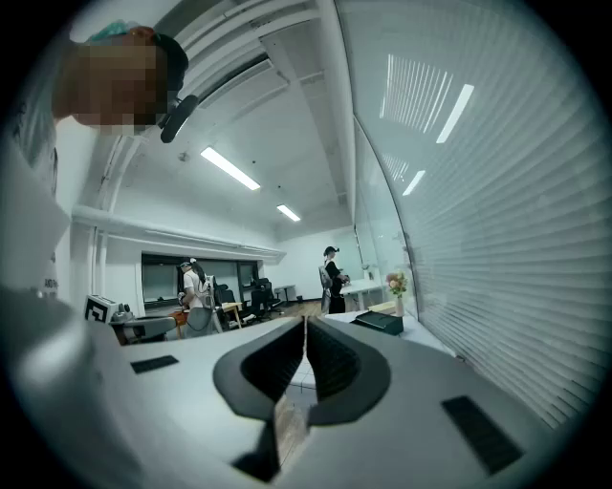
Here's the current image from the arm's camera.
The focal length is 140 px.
Distance of the spot at (x=210, y=257) from the lens? Use m. A rough figure will do.

Around 3.1m

Find the depth of the box near (x=380, y=322). Use m. A rough figure will do.

Around 0.7m

Of the two, the spot at (x=316, y=155) and the spot at (x=265, y=140), which one is farther back?

The spot at (x=316, y=155)

I'd like to know which is nearer the camera: the spot at (x=228, y=166) or the spot at (x=207, y=244).

The spot at (x=228, y=166)

Which is the far one, the spot at (x=363, y=175) or the spot at (x=302, y=166)?

The spot at (x=302, y=166)

So how far is the spot at (x=228, y=166) from the box near (x=380, y=322)? Use m. A rough figure will do.

Around 2.7m

